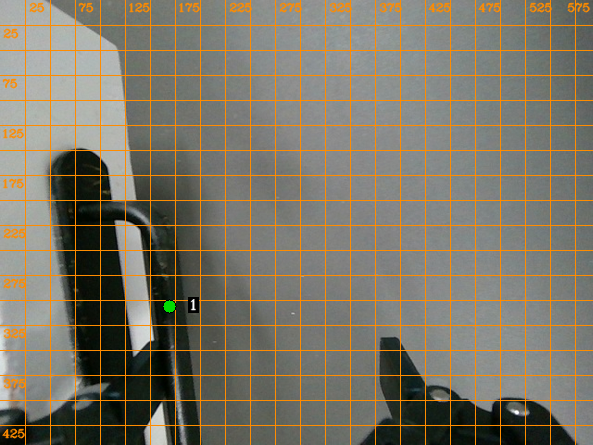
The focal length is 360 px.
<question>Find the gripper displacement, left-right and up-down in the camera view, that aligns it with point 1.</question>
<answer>left 3.8 centimeters, up 3.5 centimeters</answer>
